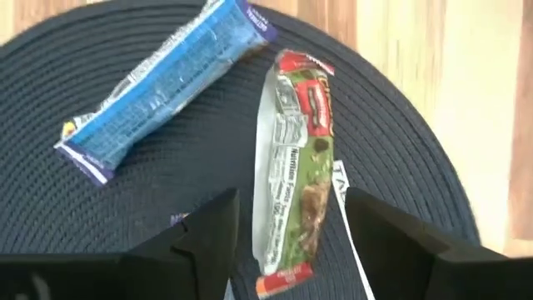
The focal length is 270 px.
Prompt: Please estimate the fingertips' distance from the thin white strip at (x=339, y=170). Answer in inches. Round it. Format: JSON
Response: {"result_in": 2}

